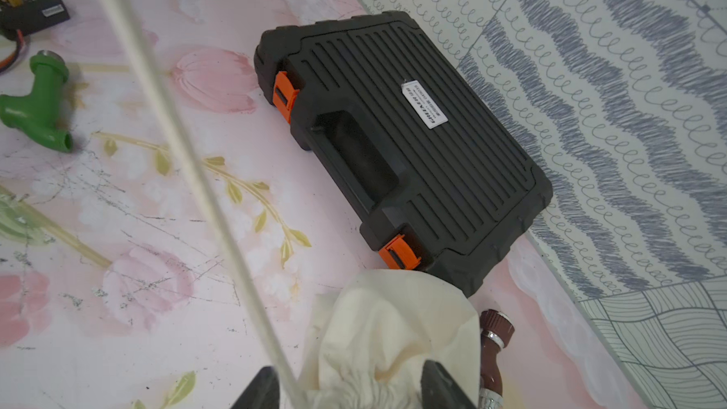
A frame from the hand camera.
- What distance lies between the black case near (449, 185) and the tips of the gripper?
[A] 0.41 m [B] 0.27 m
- [B]
